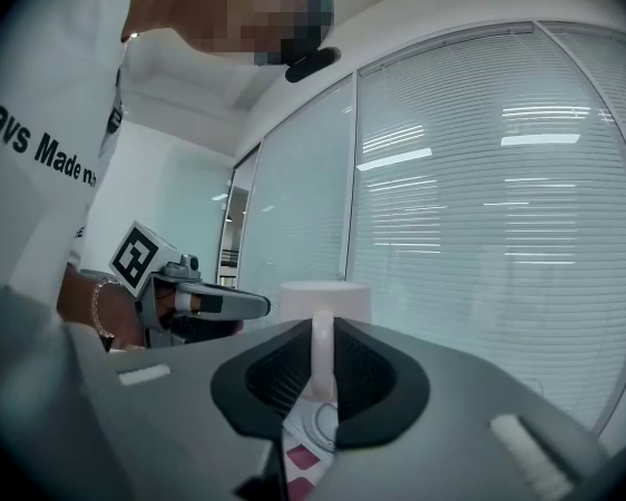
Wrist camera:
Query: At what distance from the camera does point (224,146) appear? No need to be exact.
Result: 239cm from the camera.
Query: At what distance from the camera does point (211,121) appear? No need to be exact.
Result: 222cm from the camera.
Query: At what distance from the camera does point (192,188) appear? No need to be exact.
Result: 214cm from the camera.
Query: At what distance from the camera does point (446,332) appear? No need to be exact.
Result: 39cm from the camera.
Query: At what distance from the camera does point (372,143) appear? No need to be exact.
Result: 64cm from the camera.
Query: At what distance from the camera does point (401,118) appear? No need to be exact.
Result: 54cm from the camera.
